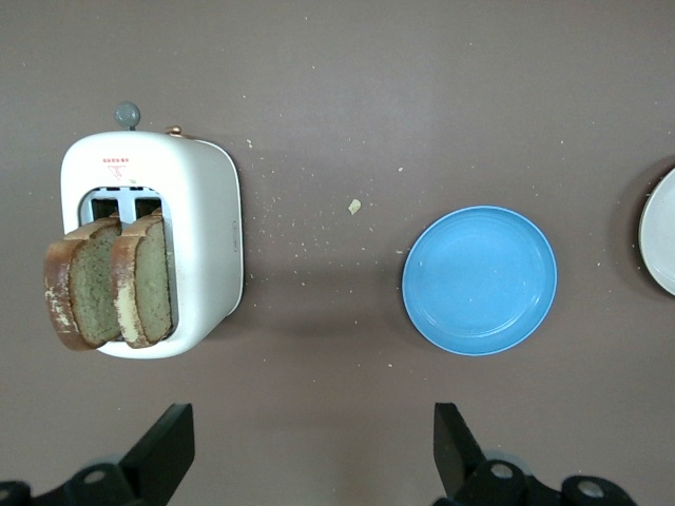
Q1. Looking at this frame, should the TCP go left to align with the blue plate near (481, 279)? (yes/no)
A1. No

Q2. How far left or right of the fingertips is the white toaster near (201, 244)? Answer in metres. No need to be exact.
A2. Left: 0.12 metres

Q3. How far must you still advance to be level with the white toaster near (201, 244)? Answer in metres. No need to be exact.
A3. 0.24 metres

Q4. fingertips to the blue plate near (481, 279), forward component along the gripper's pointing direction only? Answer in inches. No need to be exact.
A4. 15 inches

